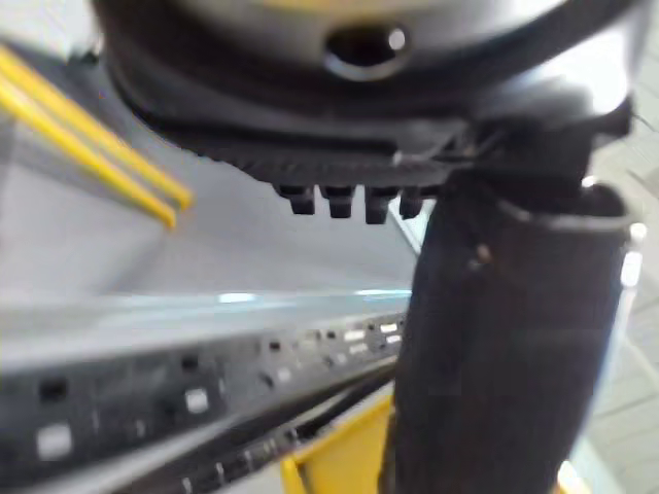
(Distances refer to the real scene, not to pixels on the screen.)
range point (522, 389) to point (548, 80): 5.2 cm
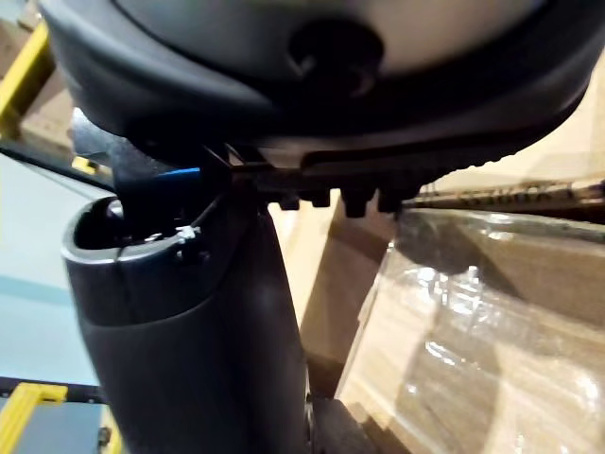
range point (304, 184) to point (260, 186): 1.2 cm
